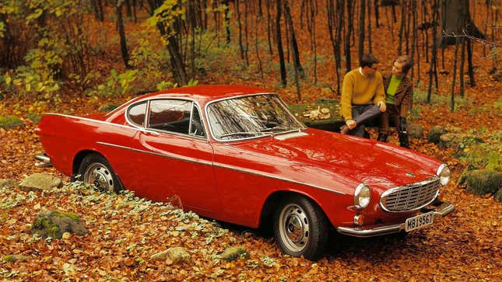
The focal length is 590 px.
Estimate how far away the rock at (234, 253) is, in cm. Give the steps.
Edges: (219, 258), (247, 251)
True span ~ 28.0 cm
Apparent span = sqrt((247 - 219)**2 + (258 - 251)**2) = 29 px
Distance = focal length * true span / apparent span = 590 * 28.0 / 29 = 569.7 cm
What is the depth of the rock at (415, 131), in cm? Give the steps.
Edges: (407, 130), (423, 130)
True span ~ 33.0 cm
Apparent span = 423 - 407 = 16 px
Distance = focal length * true span / apparent span = 590 * 33.0 / 16 = 1216.9 cm
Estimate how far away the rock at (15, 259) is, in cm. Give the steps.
Edges: (3, 258), (27, 258)
True span ~ 22.0 cm
Apparent span = 27 - 3 = 24 px
Distance = focal length * true span / apparent span = 590 * 22.0 / 24 = 540.8 cm
